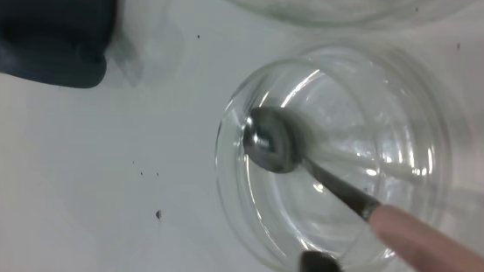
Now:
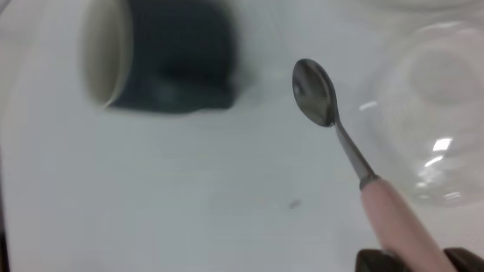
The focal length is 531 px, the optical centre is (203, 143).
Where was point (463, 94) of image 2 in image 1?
[351, 135]
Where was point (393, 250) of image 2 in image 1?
on the gripper
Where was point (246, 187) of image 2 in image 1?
[111, 180]
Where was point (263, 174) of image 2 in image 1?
[130, 170]
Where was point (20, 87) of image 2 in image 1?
out of view
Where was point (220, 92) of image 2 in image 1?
[83, 64]
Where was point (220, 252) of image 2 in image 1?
[77, 246]
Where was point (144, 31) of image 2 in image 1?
out of view
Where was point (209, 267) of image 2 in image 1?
[66, 259]
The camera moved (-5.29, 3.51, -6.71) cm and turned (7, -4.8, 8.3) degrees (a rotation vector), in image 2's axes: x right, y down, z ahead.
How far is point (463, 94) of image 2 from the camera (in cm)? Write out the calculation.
Same point in image 1: (351, 135)
Lens distortion: small
Without the rotation = (351, 135) rotated by (-7, 4.8, -8.3) degrees = (403, 175)
Parallax in y = 175 - 94 = 81 px
Pixels from centre = 175 - 143 = 32 px
Depth = (focal length × move down - pixels from centre × move ahead) / parallax = (531 × 3.51 - 32 × (-6.71)) / 81 = (1863.81 - (-214.72)) / 81 = 2078.53 / 81 = 25.7 cm
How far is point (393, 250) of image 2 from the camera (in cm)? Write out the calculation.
Same point in image 1: it moves with the camera, so can't triangulate
Depth by eye ≈ 11.9 cm
